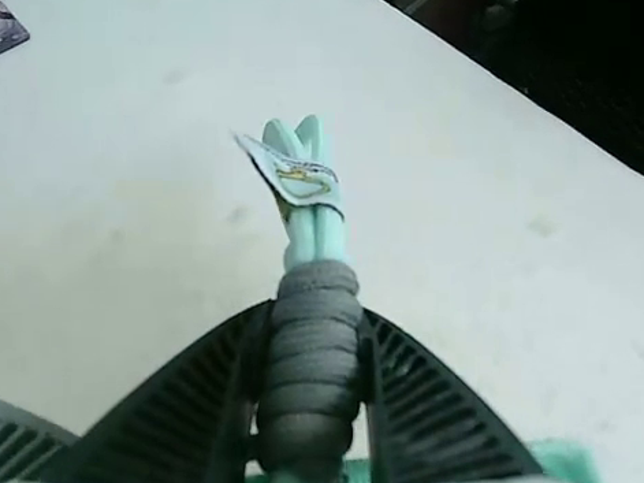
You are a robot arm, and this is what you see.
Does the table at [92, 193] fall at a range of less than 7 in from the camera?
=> no
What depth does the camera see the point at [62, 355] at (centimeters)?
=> 32.6 cm
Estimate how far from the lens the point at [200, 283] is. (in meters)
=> 0.360 m
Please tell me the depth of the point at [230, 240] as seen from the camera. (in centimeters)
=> 37.8 cm
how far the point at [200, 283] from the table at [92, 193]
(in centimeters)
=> 8.8 cm
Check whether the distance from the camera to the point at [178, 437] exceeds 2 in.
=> yes
